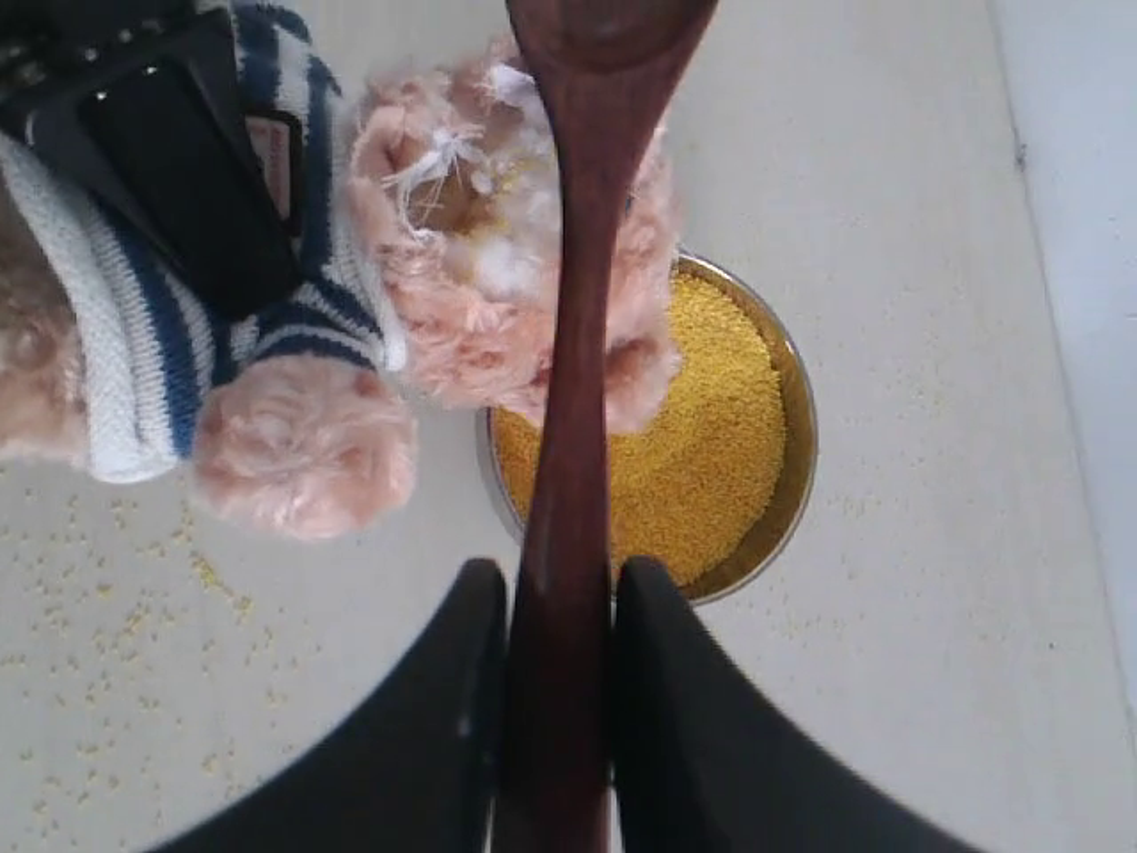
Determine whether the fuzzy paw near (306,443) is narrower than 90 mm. yes
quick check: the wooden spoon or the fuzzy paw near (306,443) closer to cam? wooden spoon
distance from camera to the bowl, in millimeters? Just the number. 351
